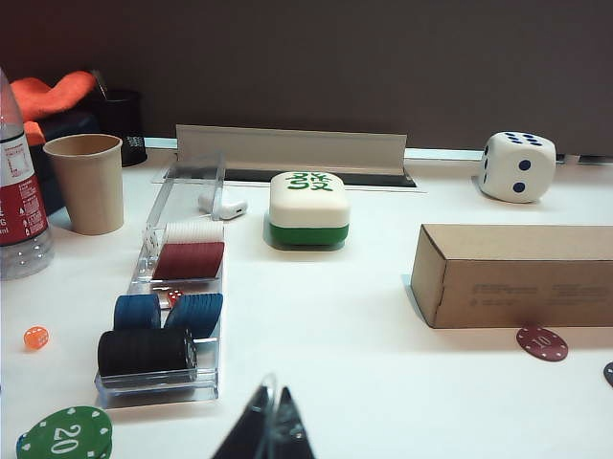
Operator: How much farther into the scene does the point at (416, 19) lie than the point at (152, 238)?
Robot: approximately 238 mm
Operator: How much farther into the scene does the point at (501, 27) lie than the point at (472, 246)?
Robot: approximately 300 mm
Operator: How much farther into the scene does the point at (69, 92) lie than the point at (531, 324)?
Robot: approximately 224 mm
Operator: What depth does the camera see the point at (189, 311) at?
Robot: approximately 315 mm
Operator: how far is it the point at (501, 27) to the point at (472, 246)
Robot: approximately 465 mm
